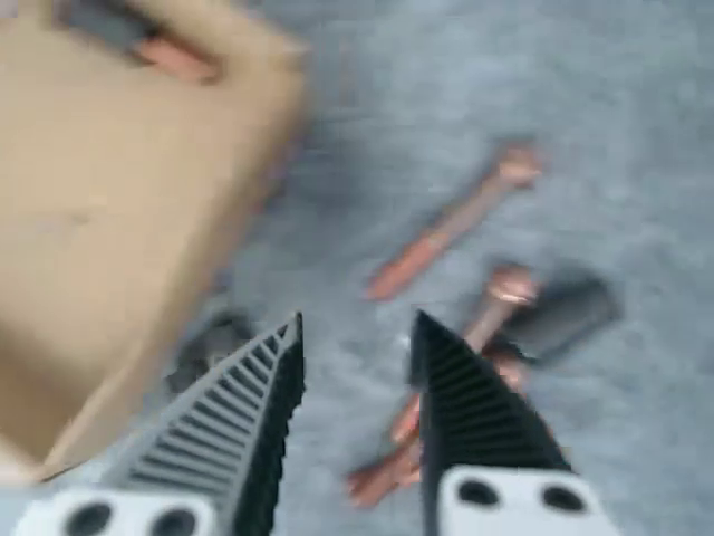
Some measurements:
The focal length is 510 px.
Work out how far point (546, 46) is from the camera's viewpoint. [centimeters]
17.7 centimeters.

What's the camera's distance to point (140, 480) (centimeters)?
7.9 centimeters.

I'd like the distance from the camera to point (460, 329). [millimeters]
182 millimeters.

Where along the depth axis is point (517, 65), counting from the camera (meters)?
0.179 meters.

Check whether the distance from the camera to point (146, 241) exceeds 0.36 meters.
No.

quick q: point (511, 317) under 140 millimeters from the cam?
No.

